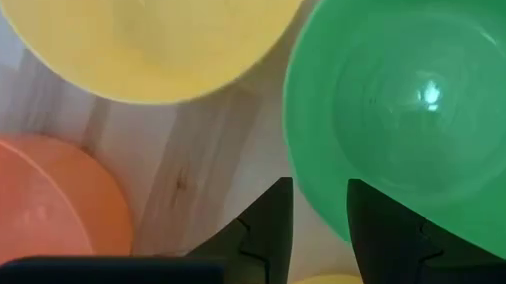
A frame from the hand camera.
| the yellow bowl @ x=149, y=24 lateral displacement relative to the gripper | left 3.2 in |
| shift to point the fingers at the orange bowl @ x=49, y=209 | left 5.7 in, down 1.8 in |
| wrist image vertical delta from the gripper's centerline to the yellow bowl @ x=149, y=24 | up 2.0 in |
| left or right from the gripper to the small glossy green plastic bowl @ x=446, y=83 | right |
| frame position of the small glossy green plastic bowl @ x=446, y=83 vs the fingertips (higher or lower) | higher |
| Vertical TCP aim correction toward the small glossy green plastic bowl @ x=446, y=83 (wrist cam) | up |
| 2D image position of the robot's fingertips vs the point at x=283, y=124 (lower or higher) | lower |
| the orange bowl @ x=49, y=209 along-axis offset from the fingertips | 2.2 in |
